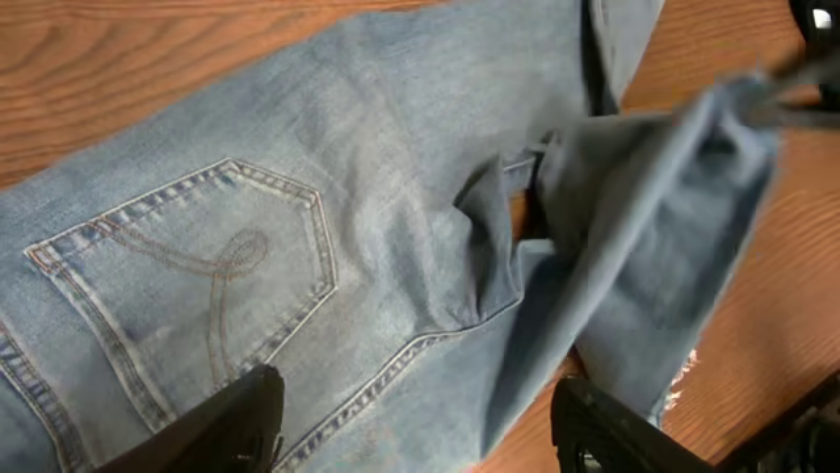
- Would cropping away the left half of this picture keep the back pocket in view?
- No
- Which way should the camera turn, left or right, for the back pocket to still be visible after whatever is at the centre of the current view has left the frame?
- Left
